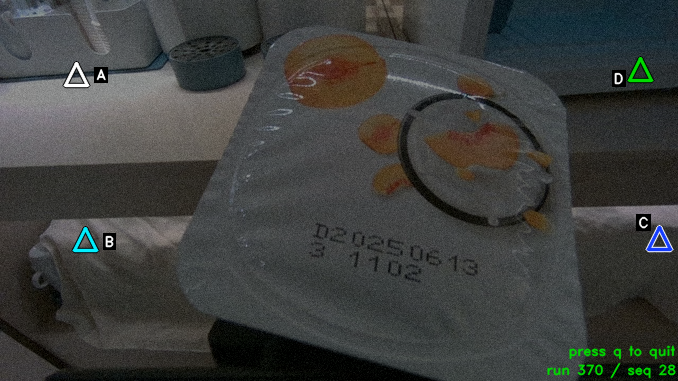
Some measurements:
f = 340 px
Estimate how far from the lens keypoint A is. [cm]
65.2

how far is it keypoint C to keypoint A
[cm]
116.0

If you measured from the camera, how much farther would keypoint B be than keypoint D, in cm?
30.4

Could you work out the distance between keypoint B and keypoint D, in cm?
104.8

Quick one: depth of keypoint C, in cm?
66.9

